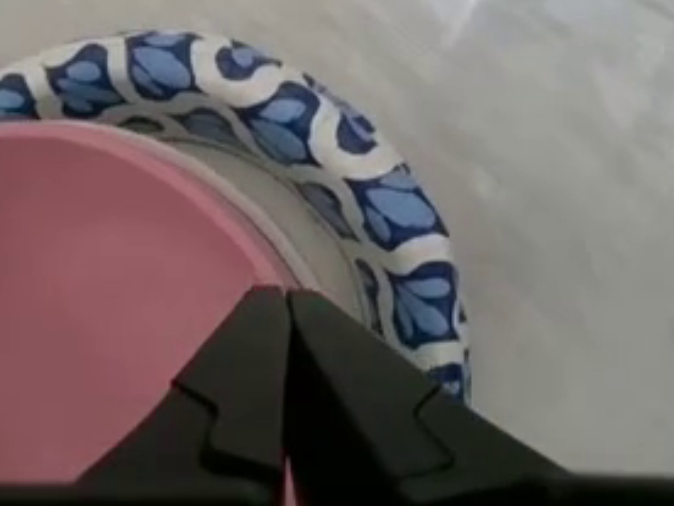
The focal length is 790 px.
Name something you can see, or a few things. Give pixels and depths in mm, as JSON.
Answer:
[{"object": "pink bowl", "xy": [25, 306], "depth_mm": 196}]

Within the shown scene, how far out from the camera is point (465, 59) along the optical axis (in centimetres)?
25.0

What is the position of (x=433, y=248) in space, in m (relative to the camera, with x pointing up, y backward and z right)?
(0.002, -0.199, 0.022)

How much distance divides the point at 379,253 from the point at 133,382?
0.072 metres

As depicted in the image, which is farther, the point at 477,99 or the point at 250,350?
the point at 477,99

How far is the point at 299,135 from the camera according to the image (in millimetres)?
199

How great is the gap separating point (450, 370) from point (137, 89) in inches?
4.29

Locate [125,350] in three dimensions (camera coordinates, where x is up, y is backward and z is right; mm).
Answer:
(-25, -198, -54)

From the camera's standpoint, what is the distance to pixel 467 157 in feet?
0.830

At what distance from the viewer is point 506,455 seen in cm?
6.5

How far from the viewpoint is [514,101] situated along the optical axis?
0.250 metres

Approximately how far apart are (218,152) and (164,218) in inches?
2.20

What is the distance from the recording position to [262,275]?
15.6cm

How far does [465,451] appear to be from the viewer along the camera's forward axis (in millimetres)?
65

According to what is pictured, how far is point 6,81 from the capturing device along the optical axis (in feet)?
0.678

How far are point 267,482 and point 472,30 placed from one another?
0.212 metres
